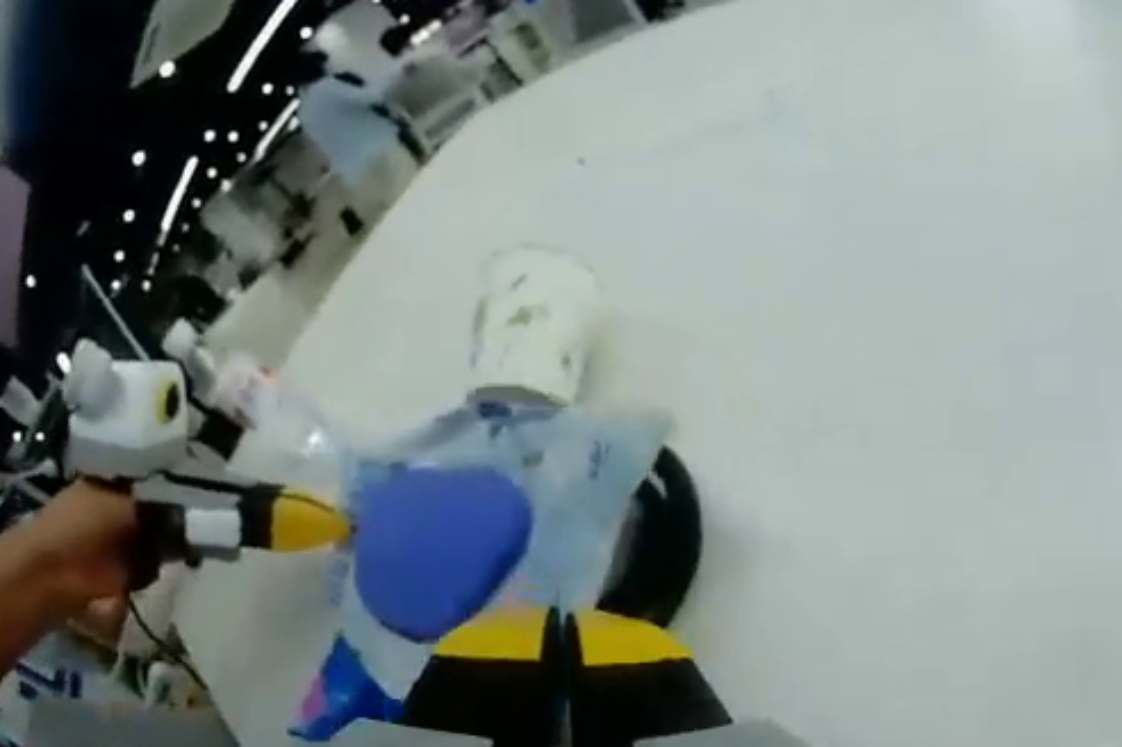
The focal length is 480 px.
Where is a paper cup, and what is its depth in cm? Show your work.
Position in the image: (535, 322)
Edges: (477, 316), (594, 331)
Apparent size = √((594 - 477)² + (331 - 316)²) = 118 px
Physical size ≈ 5.9 cm
Distance = focal length × physical size / apparent size = 480 × 5.9 / 118 = 24.0 cm
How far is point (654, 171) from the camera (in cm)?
35.4
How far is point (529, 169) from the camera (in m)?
0.52
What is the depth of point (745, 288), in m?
0.23
